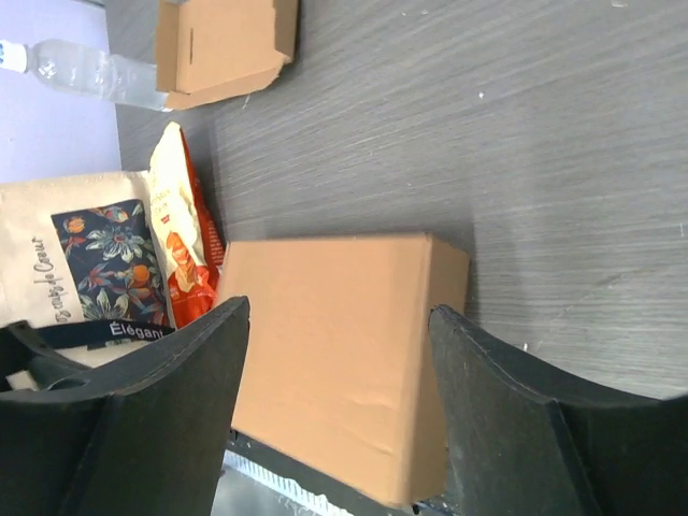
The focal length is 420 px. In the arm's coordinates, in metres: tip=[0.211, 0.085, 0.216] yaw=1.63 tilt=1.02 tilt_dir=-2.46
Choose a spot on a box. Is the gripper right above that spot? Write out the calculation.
Box: at (338, 392)
Going straight down, the gripper lands at: (543, 259)
Error right in the image ~ -0.111 m
Error up in the image ~ -0.103 m
Image right, in the arm's axes = (cos(yaw), sin(yaw)) = (cos(1.63), sin(1.63)) = (-0.059, 0.998)
Image up, in the arm's axes = (-sin(yaw), cos(yaw)) = (-0.998, -0.059)
Move = error right * image right + error up * image up = -0.111 * (-0.059, 0.998) + (-0.103) * (-0.998, -0.059) = (0.109, -0.105) m
Target = tip + move = (0.211, 0.085) + (0.109, -0.105) = (0.320, -0.020) m
Distance to move = sqrt(0.109**2 + (-0.105)**2) = 0.151 m
Lined up (within 0.02 m)? 0.151 >= 0.02, so no
